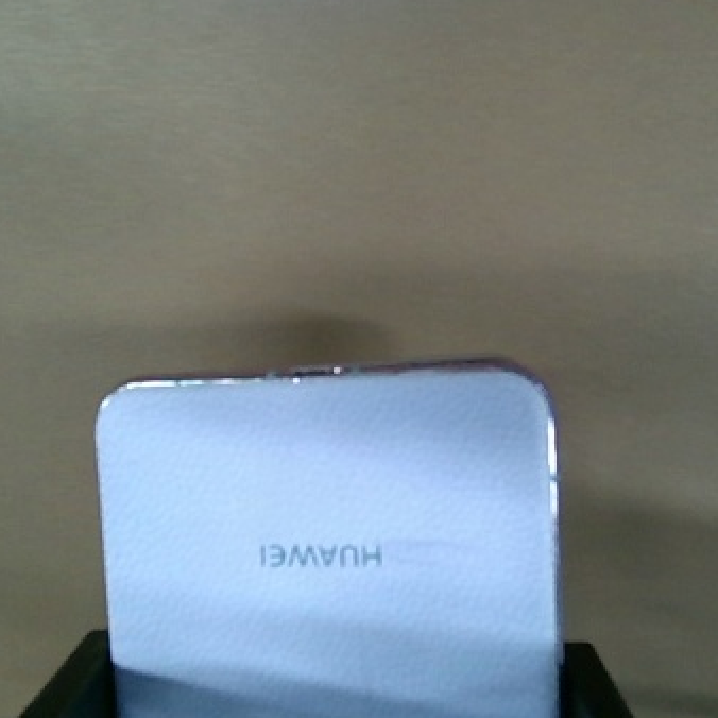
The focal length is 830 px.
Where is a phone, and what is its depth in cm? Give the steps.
Position in the image: (330, 549)
Edge pixels: (111, 633), (556, 614)
Span in pixels = √((556 - 111)² + (633 - 614)²) = 445 px
Actual span ≈ 7.3 cm
Depth = focal length × actual span / span in pixels = 830 × 7.3 / 445 = 13.6 cm
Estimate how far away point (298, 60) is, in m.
0.171
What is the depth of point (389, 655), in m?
0.132
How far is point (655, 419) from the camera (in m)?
0.189
